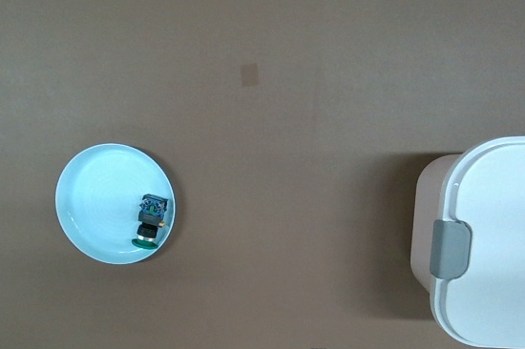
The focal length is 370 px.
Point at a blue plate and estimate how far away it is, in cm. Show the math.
Location: (84, 190)
Edge pixels: (55, 204), (175, 204)
Size in pixels = 175 - 55 = 120 px
Real size ~ 18.5 cm
Distance from the camera = focal length * real size / size in pixels = 370 * 18.5 / 120 = 57.0 cm
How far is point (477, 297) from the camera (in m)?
0.407
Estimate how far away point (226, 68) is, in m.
0.524
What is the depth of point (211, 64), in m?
0.525
